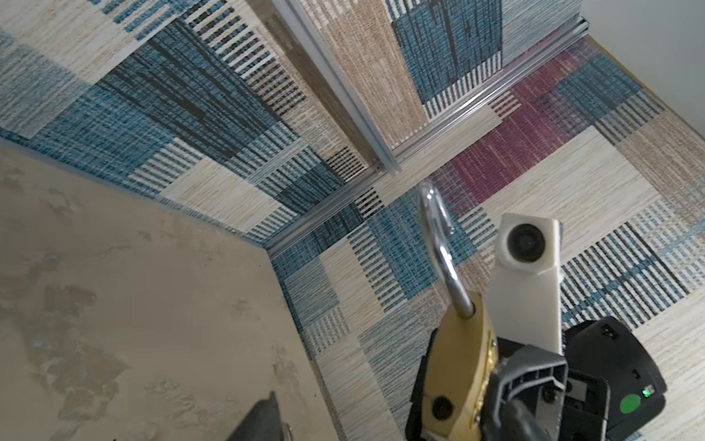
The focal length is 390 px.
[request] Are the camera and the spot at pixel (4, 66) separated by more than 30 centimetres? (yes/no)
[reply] yes
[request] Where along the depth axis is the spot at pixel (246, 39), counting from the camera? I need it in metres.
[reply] 0.590 metres
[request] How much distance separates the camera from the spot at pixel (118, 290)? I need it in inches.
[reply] 21.6 inches
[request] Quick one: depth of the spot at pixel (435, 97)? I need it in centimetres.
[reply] 87.7 centimetres
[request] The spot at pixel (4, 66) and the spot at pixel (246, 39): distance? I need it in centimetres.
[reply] 27.8 centimetres
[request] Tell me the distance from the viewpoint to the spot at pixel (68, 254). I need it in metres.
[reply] 0.512 metres
